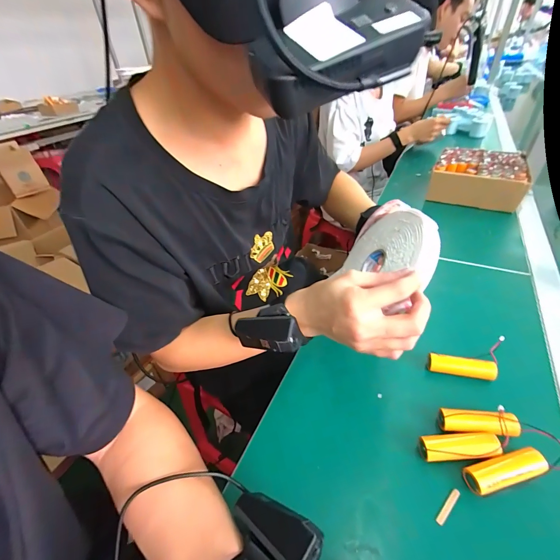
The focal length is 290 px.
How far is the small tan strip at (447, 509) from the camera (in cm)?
26.0
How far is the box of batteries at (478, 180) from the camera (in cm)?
70.4
